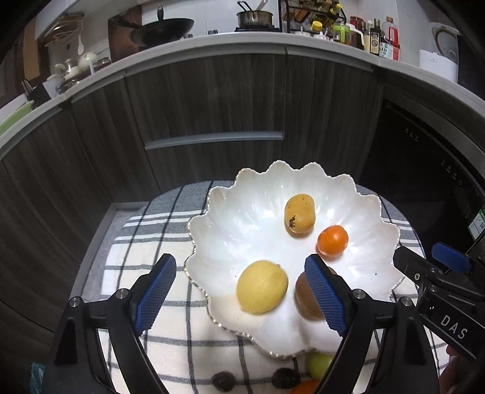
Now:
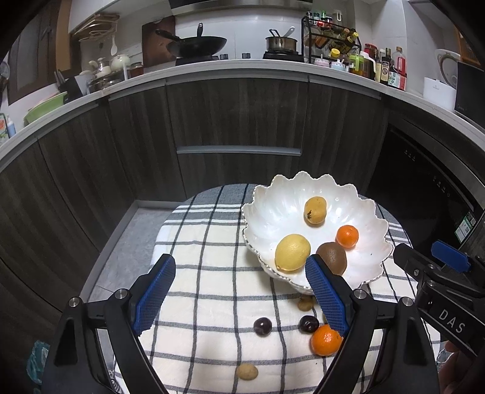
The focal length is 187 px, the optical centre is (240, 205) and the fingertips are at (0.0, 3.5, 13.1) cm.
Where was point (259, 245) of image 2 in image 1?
[213, 275]
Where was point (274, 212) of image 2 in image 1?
[241, 220]
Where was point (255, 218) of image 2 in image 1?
[211, 232]
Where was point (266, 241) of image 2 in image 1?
[228, 265]
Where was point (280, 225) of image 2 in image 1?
[250, 238]
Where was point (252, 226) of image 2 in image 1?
[204, 247]
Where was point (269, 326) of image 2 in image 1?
[231, 382]
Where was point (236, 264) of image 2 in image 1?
[191, 297]
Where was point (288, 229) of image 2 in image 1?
[260, 245]
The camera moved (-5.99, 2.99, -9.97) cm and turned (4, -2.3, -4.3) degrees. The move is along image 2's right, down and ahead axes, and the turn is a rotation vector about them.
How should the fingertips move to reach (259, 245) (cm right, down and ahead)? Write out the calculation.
Same point in image 1: (213, 275)
Lens distortion: small
With the camera's turn undone = (213, 275) rotated by (-4, 2.3, 4.3) degrees = (214, 288)
Shift in x = 214 - 259 = -45 px
Pixels from centre = 214 - 240 = -26 px
Depth = (focal length * move right - pixels from centre * move ahead) / shift = (187 * (-5.99) - (-26) * (-9.97)) / (-45) = (-1120.13 - 259.22) / (-45) = -1379.35 / (-45) = 30.7 cm
Right of the camera = (x - centre x) * depth / focal length = (259 - 240) * 30.7 / 187 = 3.1 cm
Down from the camera = (y - centre y) * depth / focal length = (245 - 205) * 30.7 / 187 = 6.6 cm
From the fingertips = (right, down, depth) - fingertips = (3.1, 6.6, 30.7) - (0.0, 3.5, 13.1) = (3.1, 3.1, 17.6) cm
Between the fingers? no
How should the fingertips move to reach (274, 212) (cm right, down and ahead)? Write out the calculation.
Same point in image 1: (241, 220)
Lens distortion: small
With the camera's turn undone = (241, 220) rotated by (-4, 2.3, 4.3) degrees = (247, 234)
Shift in x = 247 - 274 = -27 px
Pixels from centre = 247 - 240 = 7 px
Depth = (focal length * move right - pixels from centre * move ahead) / shift = (187 * (-5.99) - 7 * (-9.97)) / (-27) = (-1120.13 - (-69.79)) / (-27) = -1050.34 / (-27) = 38.9 cm
Right of the camera = (x - centre x) * depth / focal length = (274 - 240) * 38.9 / 187 = 7.1 cm
Down from the camera = (y - centre y) * depth / focal length = (212 - 205) * 38.9 / 187 = 1.5 cm
From the fingertips = (right, down, depth) - fingertips = (7.1, 1.5, 38.9) - (0.0, 3.5, 13.1) = (7.1, -2.0, 25.8) cm
Between the fingers? no
